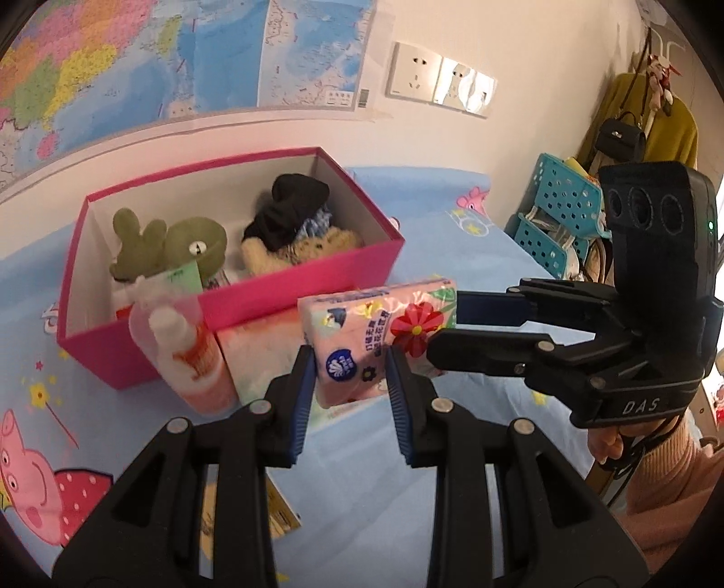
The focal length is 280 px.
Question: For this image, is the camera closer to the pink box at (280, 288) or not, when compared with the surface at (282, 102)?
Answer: Yep

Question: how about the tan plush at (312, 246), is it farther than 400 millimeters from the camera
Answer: Nope

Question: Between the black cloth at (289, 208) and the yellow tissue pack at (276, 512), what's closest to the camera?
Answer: The yellow tissue pack

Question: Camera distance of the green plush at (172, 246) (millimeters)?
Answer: Around 216 millimeters

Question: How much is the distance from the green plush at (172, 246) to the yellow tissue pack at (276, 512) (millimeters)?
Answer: Around 231 millimeters

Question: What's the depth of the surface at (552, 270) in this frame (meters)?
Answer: Around 0.686 meters

